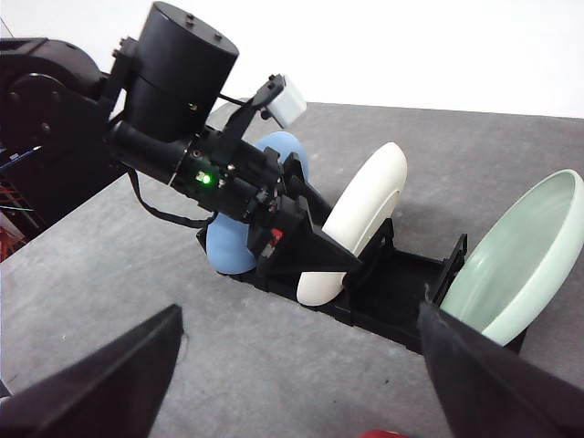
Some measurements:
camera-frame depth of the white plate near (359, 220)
37.1cm.

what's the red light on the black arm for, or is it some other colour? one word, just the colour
Green

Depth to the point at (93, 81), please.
29.1cm.

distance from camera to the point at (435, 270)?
49.3cm.

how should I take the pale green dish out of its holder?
Pinch it by the exposed upper rim and lift it straight up so it clears the slot.

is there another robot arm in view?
Yes, a black one reaches in from the left.

